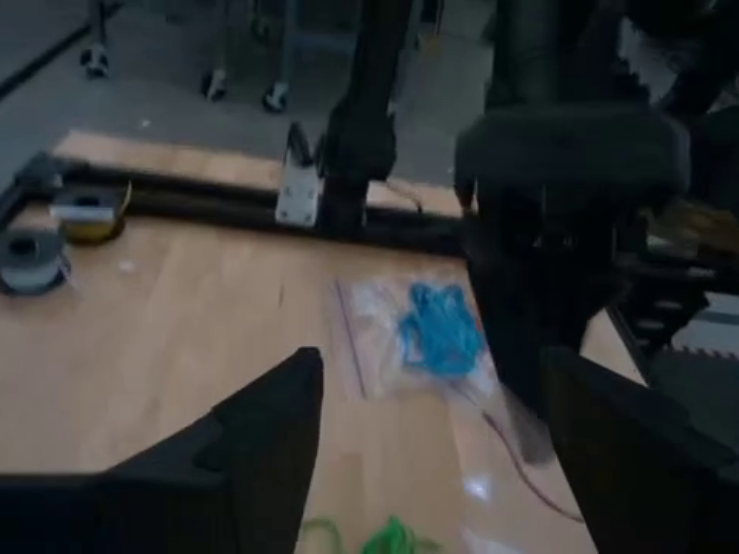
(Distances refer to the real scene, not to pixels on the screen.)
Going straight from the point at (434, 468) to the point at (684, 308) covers 542 millimetres.
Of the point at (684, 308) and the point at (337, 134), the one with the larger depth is the point at (684, 308).
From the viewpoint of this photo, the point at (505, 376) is 186 millimetres away.
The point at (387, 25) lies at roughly 484 millimetres from the camera.
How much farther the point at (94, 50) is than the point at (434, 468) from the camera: 2049 millimetres.
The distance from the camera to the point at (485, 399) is 485 millimetres.
